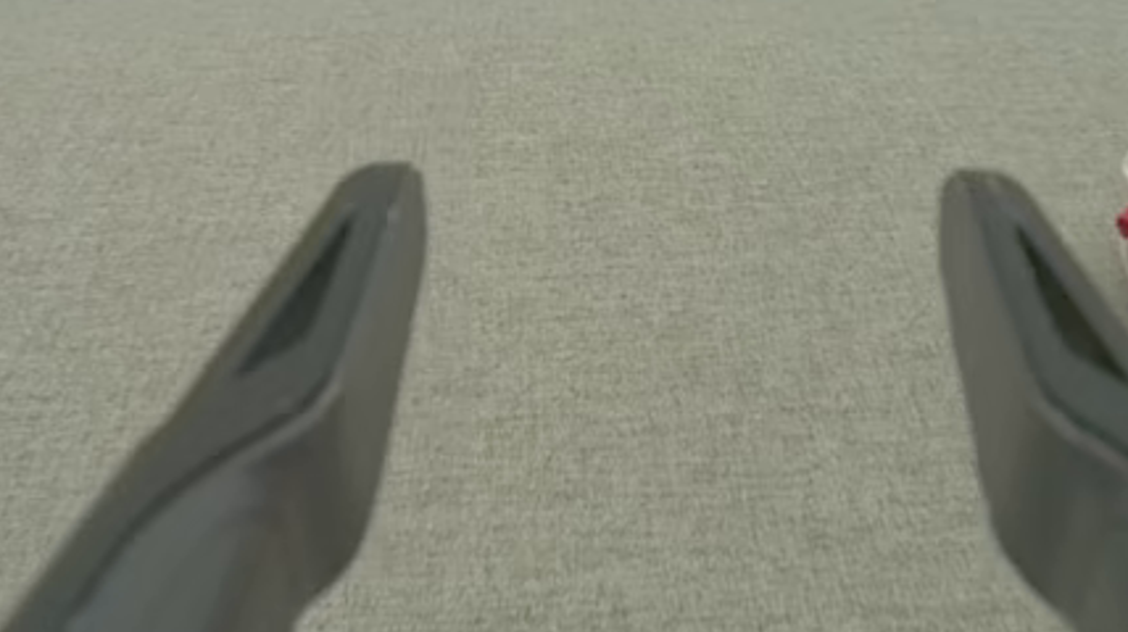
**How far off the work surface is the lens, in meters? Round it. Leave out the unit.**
0.19

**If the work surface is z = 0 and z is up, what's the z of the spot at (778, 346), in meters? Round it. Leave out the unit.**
0.00

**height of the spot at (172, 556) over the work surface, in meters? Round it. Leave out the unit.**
0.13

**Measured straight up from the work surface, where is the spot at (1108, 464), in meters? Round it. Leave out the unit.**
0.13

